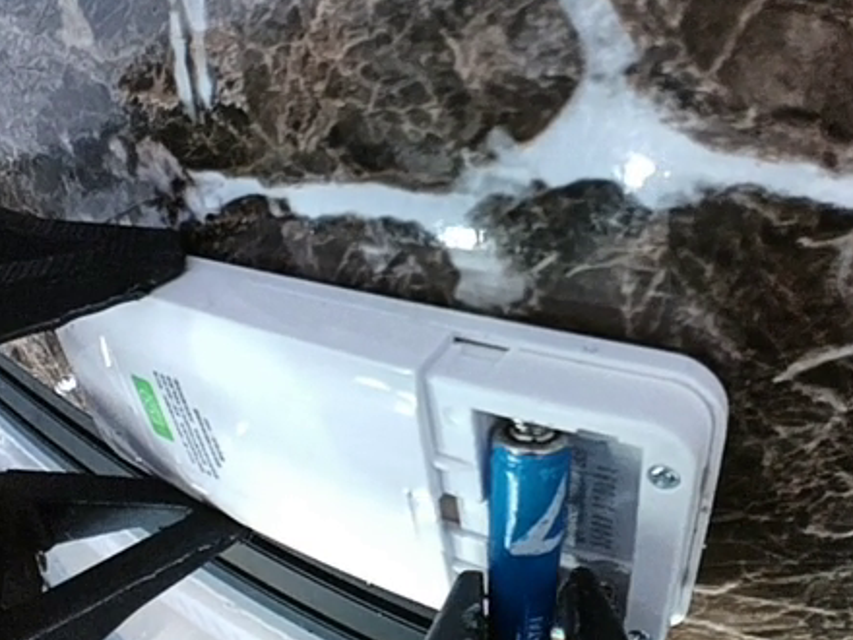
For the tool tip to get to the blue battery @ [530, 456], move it 0.1 cm right, 3.2 cm up and 0.2 cm back.
